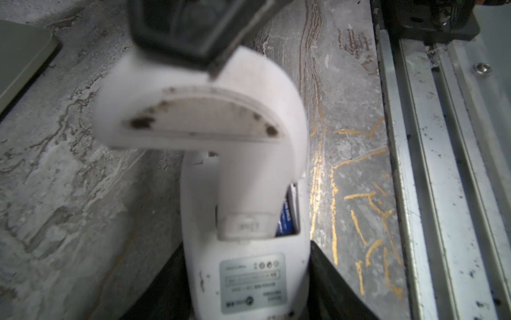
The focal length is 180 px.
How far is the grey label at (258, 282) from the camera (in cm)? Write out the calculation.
Physical span: about 2.7 cm
Edges: (220, 287), (285, 279)
Span in the image = sqrt((285 - 220)^2 + (287 - 279)^2) = 65 px
Distance from the camera = focal length * physical span / span in the image = 180 * 2.7 / 65 = 7.5 cm
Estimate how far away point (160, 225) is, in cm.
10.4
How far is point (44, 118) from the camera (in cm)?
12.8
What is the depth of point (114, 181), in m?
0.113
